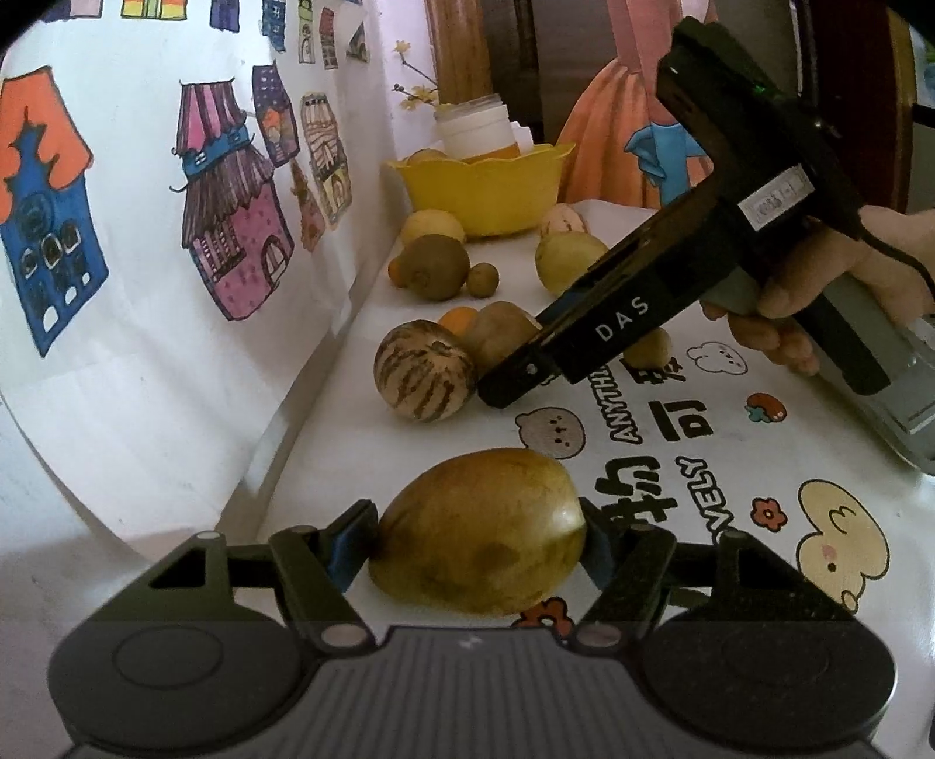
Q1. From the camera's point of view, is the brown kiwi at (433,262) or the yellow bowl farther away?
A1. The yellow bowl.

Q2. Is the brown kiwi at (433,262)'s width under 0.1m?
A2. Yes.

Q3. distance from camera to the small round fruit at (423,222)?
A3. 0.391m.

